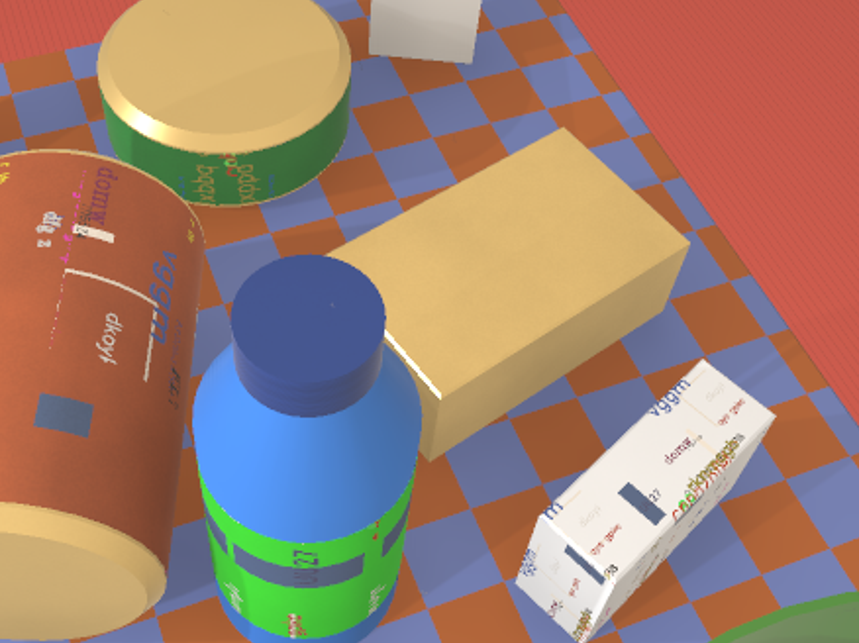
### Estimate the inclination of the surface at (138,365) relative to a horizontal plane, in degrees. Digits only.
49

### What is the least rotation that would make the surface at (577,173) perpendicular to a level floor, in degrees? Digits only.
90

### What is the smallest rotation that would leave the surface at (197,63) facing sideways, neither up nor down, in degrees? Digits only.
90

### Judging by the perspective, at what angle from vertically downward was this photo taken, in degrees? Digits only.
35

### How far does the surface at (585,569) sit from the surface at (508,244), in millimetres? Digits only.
101

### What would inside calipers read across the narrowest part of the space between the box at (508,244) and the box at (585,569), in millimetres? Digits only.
33

